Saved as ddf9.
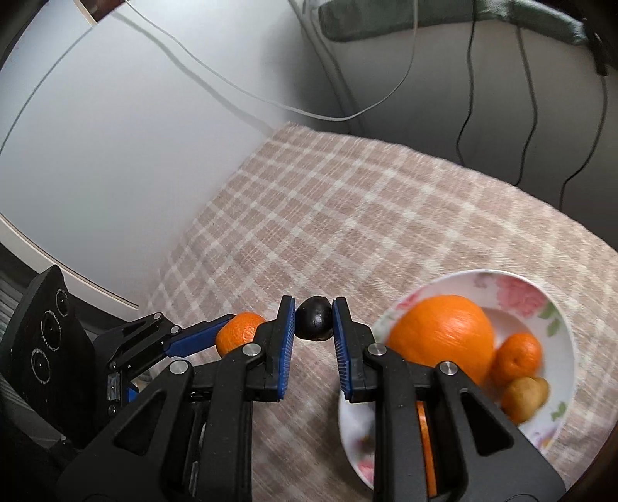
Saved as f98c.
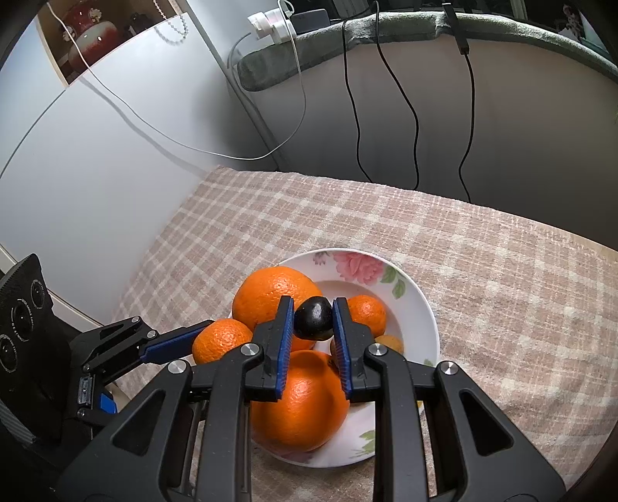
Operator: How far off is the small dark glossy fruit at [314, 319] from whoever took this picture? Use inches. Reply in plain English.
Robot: About 4.5 in from the camera.
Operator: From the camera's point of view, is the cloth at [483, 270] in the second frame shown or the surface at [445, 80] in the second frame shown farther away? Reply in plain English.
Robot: The surface at [445, 80] in the second frame shown is the farther one.
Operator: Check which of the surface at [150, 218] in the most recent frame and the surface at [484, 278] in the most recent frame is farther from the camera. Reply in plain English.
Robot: That's the surface at [150, 218] in the most recent frame.
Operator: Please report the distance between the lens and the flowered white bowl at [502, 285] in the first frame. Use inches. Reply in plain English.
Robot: Around 4.9 in.
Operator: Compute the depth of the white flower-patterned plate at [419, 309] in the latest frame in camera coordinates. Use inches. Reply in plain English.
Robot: Somewhere near 6.0 in.
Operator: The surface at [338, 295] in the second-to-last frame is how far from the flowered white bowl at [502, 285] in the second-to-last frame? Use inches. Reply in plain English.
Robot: I get 5.5 in.
